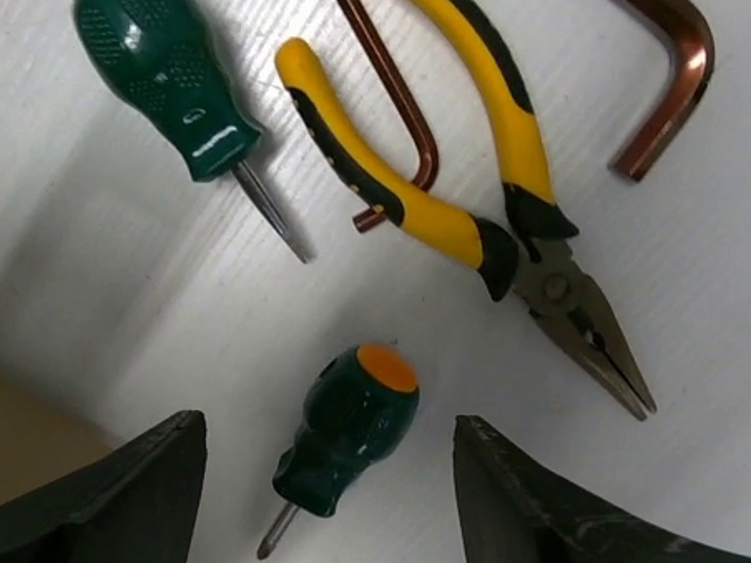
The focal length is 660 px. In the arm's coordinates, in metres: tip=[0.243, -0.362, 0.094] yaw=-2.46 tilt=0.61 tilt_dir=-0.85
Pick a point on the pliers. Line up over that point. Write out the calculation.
Pliers: pixel (567, 303)
Going straight down, the gripper lands at: (339, 359)
Offset right in the image ≈ 0.071 m
Offset up in the image ≈ 0.017 m
Image right, in the arm's axes = (cos(yaw), sin(yaw)) = (cos(-2.46), sin(-2.46)) = (-0.777, -0.630)
Image up, in the arm's axes = (-sin(yaw), cos(yaw)) = (0.630, -0.777)
Move = offset right * image right + offset up * image up = 0.071 * (-0.777, -0.630) + 0.017 * (0.630, -0.777) = (-0.044, -0.058) m
New position = tip + move = (0.243, -0.362) + (-0.044, -0.058) = (0.199, -0.420) m
Distance to move = sqrt((-0.044)^2 + (-0.058)^2) = 0.073 m
Already lined up (within 0.02 m)? 0.073 >= 0.02, so no
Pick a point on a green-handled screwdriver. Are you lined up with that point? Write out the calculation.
Green-handled screwdriver: pixel (142, 29)
Going straight down, the gripper lands at: (339, 359)
Offset right in the image ≈ -0.050 m
Offset up in the image ≈ 0.092 m
Image right, in the arm's axes = (cos(yaw), sin(yaw)) = (cos(-2.46), sin(-2.46)) = (-0.777, -0.630)
Image up, in the arm's axes = (-sin(yaw), cos(yaw)) = (0.630, -0.777)
Move = offset right * image right + offset up * image up = -0.050 * (-0.777, -0.630) + 0.092 * (0.630, -0.777) = (0.097, -0.040) m
New position = tip + move = (0.243, -0.362) + (0.097, -0.040) = (0.340, -0.402) m
Distance to move = sqrt(0.097^2 + (-0.040)^2) = 0.105 m
Lined up (within 0.02 m)? 0.105 >= 0.02, so no
